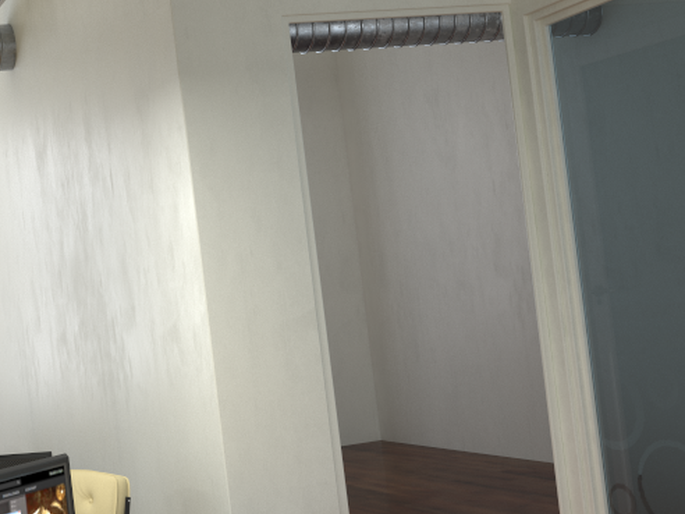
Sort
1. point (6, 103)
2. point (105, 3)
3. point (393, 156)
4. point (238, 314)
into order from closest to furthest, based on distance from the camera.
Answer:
1. point (238, 314)
2. point (105, 3)
3. point (6, 103)
4. point (393, 156)

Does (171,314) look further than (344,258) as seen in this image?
No

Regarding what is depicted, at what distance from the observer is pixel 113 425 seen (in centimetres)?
700

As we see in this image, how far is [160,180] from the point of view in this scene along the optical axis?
5965mm

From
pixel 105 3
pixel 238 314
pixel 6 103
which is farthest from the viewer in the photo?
pixel 6 103

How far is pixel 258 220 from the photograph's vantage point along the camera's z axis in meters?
5.77

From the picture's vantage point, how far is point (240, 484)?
5.63 metres

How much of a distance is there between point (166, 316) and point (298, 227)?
805mm

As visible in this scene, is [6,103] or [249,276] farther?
[6,103]

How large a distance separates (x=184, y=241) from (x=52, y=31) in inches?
88.9

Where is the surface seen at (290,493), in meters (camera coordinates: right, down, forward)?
(-0.24, 1.08, 5.75)

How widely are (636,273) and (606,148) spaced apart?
591mm

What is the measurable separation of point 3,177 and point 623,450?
4726 mm

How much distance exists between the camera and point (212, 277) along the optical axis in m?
5.65

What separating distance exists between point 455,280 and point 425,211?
0.80 m

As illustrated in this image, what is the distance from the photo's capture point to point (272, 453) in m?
5.72

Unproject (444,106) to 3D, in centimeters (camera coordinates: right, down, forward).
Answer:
(91, -141, 1228)

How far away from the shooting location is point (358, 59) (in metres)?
13.6

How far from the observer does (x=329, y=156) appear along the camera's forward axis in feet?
45.5

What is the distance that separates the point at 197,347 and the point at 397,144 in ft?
24.8

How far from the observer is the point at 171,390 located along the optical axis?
6.11 m

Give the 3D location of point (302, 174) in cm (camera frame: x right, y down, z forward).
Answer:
(-19, -38, 591)

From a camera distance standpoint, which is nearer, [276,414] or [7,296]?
[276,414]
